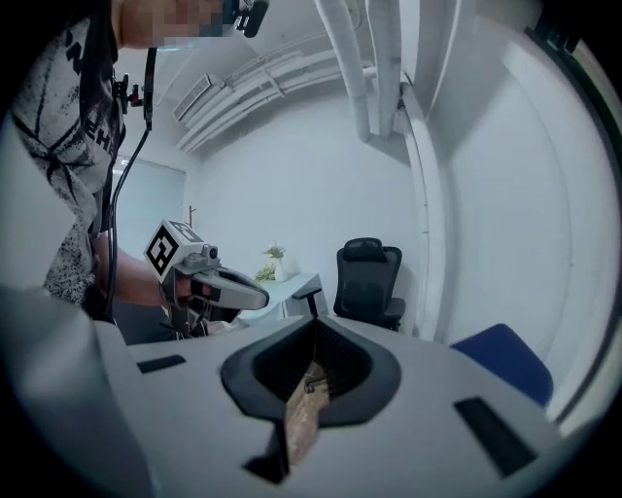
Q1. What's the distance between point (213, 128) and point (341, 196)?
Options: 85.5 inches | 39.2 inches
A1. 85.5 inches

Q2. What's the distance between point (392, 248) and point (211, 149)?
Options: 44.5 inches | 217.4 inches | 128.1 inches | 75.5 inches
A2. 128.1 inches

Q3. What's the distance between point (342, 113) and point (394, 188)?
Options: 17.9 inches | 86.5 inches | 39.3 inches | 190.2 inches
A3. 39.3 inches

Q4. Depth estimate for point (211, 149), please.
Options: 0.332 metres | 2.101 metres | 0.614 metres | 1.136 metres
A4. 2.101 metres

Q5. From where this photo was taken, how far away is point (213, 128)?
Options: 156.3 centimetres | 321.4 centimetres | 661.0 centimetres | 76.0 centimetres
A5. 156.3 centimetres

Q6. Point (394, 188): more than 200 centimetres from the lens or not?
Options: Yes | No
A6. No

